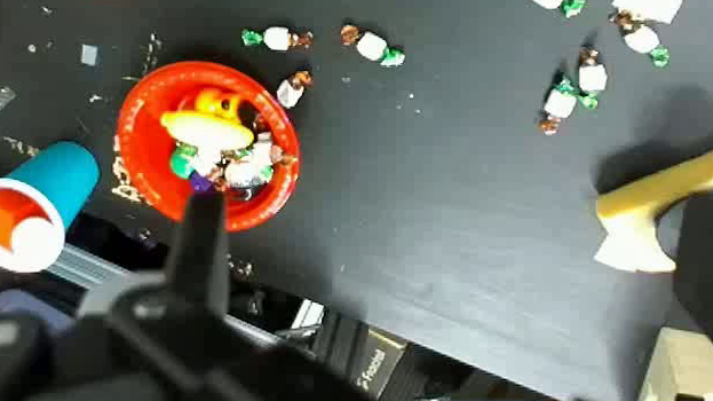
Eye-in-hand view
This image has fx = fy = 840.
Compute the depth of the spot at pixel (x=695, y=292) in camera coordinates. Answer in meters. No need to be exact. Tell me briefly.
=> Depth: 0.16 m.
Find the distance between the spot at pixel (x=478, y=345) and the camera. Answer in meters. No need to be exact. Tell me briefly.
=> Looks like 0.91 m.
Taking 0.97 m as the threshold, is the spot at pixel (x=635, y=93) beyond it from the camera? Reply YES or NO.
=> NO
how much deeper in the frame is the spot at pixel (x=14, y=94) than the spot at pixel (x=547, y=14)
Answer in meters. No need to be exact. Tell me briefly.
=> by 0.11 m
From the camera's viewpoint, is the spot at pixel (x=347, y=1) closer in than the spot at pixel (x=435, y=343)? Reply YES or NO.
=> YES
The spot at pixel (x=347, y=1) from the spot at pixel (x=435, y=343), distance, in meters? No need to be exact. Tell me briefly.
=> Somewhere around 0.38 m.
